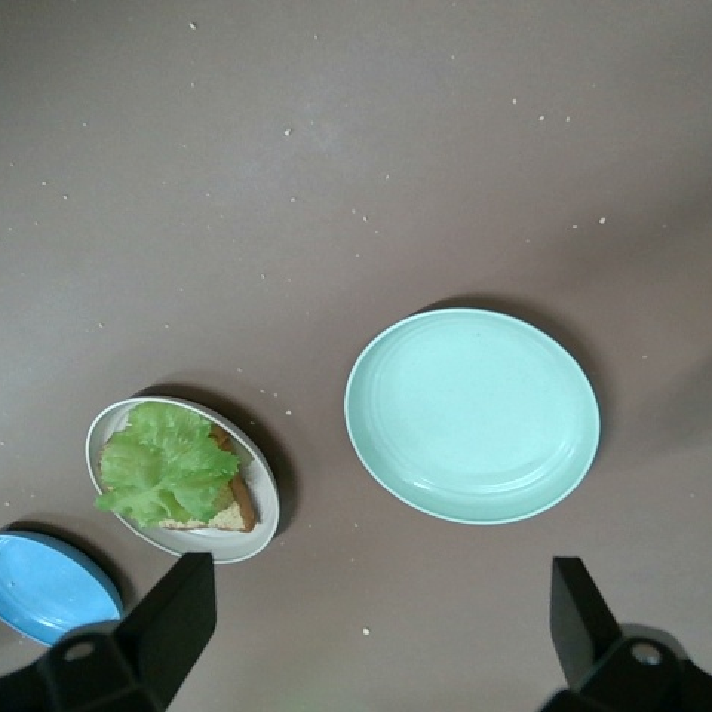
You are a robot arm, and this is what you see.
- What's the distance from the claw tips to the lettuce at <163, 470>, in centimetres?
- About 44.6 cm from the lettuce at <163, 470>.
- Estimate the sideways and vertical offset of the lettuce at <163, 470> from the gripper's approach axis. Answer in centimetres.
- It's 23.3 cm left and 8.9 cm down.
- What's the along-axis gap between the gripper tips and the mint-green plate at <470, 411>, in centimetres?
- Still 30.1 cm.
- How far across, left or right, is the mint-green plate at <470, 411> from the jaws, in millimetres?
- It's 50 mm right.
